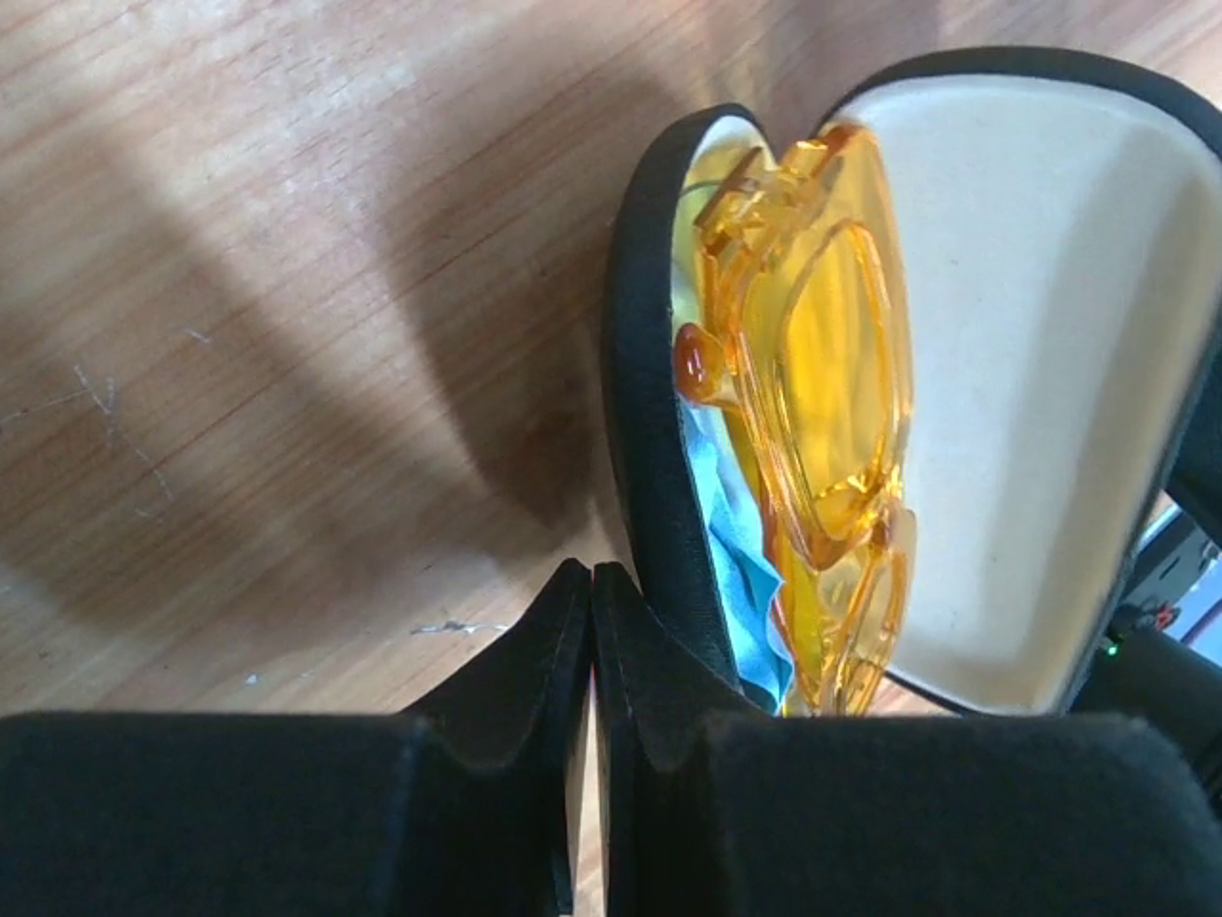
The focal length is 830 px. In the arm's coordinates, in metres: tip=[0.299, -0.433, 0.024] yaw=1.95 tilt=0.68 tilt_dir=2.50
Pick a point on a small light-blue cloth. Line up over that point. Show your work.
Small light-blue cloth: pixel (722, 535)
Going straight down, the gripper lands at: (557, 540)
Offset right in the picture ≈ 0.000 m
Offset up in the picture ≈ 0.027 m
Picture right, in the arm's axes = (cos(yaw), sin(yaw)) = (cos(1.95), sin(1.95)) = (-0.370, 0.929)
Picture up, in the arm's axes = (-sin(yaw), cos(yaw)) = (-0.929, -0.370)
Move = offset right × picture right + offset up × picture up = 0.000 × (-0.370, 0.929) + 0.027 × (-0.929, -0.370) = (-0.025, -0.010) m
New position = tip + move = (0.299, -0.433) + (-0.025, -0.010) = (0.274, -0.443) m
Length of the move = √((-0.025)² + (-0.010)²) = 0.027 m
Already lined up (within 0.02 m)? 0.027 ≥ 0.02, so no
